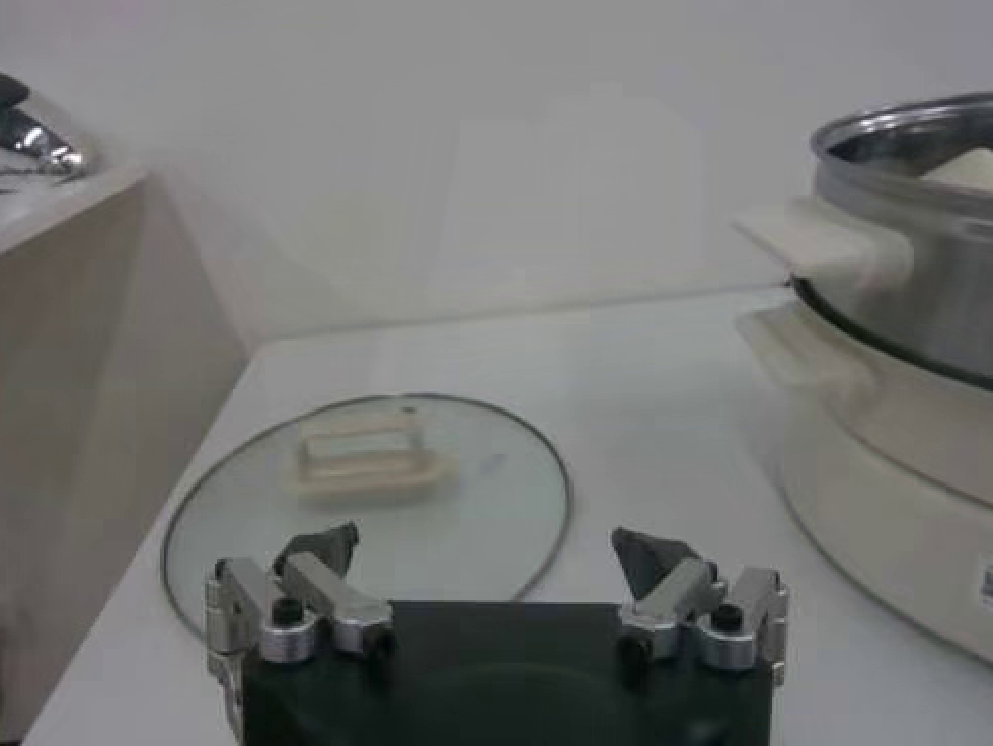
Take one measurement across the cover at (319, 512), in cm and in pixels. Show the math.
Real size ≈ 28.4 cm
Edges: (164, 533), (568, 481)
Apparent size = √((568 - 164)² + (533 - 481)²) = 407 px
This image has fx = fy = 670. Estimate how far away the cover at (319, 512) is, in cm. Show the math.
Distance from the camera = focal length · real size / apparent size = 670 · 28.4 / 407 = 46.8 cm
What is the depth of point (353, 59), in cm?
60.2
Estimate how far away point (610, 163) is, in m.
0.65
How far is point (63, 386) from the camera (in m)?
0.78
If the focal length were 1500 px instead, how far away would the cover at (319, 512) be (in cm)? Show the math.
Distance from the camera = focal length · real size / apparent size = 1500 · 28.4 / 407 = 104.7 cm
